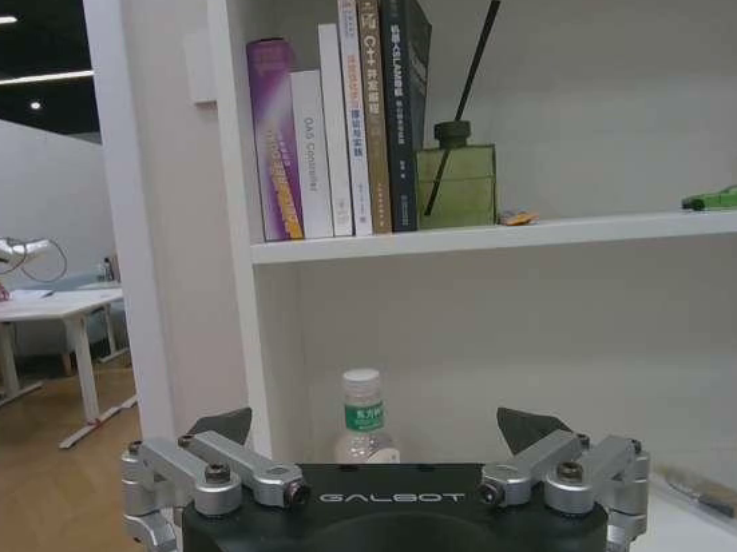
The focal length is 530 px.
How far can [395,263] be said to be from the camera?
0.74 m

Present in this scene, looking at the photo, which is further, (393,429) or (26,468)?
(26,468)

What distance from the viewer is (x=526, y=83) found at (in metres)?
0.71

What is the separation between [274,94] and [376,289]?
12.11 inches

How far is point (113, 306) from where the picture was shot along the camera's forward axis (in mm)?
4630

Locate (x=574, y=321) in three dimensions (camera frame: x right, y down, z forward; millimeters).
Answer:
(286, 64, 741)

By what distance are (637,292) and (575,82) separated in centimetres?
29.4

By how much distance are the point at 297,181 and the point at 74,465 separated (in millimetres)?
2600

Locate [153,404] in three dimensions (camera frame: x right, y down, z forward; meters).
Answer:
(-0.325, 0.194, 0.774)

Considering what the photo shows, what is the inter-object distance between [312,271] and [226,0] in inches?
14.32

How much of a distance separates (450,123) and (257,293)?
0.28 m

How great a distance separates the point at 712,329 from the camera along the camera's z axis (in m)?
0.73

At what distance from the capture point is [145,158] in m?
0.74

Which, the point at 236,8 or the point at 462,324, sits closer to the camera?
the point at 236,8

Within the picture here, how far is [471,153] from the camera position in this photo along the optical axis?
0.59 meters

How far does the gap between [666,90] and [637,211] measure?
15.8cm

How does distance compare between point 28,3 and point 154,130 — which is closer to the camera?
point 154,130

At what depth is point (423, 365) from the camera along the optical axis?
755mm

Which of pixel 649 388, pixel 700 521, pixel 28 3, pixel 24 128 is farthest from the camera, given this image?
pixel 28 3

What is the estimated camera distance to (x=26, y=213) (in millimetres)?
4094

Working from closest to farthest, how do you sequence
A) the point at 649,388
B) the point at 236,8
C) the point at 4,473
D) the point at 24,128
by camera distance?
the point at 236,8, the point at 649,388, the point at 4,473, the point at 24,128

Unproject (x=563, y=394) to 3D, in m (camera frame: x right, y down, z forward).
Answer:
(0.278, 0.171, 0.754)

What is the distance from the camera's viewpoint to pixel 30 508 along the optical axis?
212.0cm
